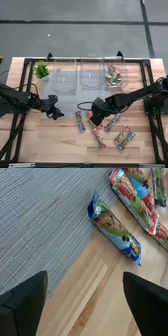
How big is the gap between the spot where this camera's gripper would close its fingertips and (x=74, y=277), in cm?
7.0

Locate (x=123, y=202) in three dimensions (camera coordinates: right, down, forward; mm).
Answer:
(64, -81, 254)

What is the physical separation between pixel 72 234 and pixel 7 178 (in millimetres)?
88

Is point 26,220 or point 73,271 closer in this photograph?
point 26,220

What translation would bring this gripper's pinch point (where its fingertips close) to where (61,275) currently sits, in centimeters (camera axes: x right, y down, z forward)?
(-2.7, 0.6, 5.6)

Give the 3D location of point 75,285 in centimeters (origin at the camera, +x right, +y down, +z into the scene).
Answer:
(-1.0, 3.9, 17.7)

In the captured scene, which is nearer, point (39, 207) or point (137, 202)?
point (39, 207)

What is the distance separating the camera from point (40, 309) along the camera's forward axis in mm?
88

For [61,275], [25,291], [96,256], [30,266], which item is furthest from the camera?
[96,256]

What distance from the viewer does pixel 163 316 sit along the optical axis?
6.9cm

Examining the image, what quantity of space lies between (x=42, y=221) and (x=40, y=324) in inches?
4.08

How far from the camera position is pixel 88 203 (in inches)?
7.94

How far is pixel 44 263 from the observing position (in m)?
0.153

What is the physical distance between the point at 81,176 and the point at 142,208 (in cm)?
12.1

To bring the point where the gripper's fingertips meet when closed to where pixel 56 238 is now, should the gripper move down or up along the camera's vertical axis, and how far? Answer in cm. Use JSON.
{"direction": "up", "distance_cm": 3.5}

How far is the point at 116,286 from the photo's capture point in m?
0.226

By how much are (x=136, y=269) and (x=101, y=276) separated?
86mm

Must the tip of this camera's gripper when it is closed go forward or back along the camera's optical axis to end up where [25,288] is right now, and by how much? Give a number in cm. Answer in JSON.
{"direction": "back", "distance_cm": 3.5}

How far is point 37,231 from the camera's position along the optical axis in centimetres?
15.0

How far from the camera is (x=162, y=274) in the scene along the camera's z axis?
0.328 meters

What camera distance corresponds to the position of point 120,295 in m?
0.231

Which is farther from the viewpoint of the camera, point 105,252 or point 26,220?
point 105,252

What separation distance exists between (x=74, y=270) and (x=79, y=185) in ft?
0.354

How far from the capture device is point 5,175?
0.134 m

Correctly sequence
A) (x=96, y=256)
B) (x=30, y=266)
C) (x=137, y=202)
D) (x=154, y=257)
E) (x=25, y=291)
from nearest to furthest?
(x=25, y=291) < (x=30, y=266) < (x=96, y=256) < (x=137, y=202) < (x=154, y=257)

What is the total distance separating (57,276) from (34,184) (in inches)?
3.91

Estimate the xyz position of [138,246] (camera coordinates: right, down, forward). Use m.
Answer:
(0.086, -0.009, 0.244)
